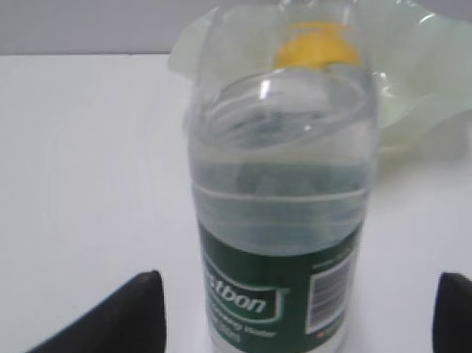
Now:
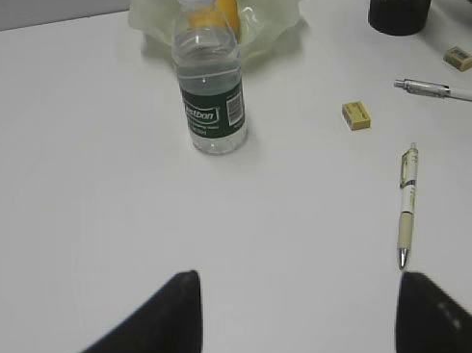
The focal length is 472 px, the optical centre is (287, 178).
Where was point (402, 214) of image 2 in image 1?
out of view
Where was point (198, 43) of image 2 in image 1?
[266, 101]
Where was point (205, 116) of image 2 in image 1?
[245, 304]
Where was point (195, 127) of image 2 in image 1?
[217, 318]
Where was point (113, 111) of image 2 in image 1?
[85, 214]
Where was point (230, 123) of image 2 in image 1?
[309, 329]
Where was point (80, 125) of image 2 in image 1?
[7, 233]
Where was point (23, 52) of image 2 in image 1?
[8, 85]
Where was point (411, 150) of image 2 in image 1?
out of view
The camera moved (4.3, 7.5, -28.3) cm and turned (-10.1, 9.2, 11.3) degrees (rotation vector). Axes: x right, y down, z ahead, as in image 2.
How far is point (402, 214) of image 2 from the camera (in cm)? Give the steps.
Match in image 1: out of view, so can't triangulate
Depth by eye: about 42.2 cm
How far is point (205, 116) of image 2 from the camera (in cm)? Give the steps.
Match in image 1: (245, 304)
Lens distortion: small
Corrected for the turn = (245, 304) rotated by (10.1, -9.2, -11.3) degrees = (187, 233)
Parallax in y = 233 - 116 = 117 px
Pixels from centre = 233 - 178 = 55 px
Depth = (focal length * move down - pixels from centre * move ahead) / parallax = (472 * 7.5 - 55 * (-28.3)) / 117 = (3540 - (-1556.5)) / 117 = 5096.5 / 117 = 43.6 cm
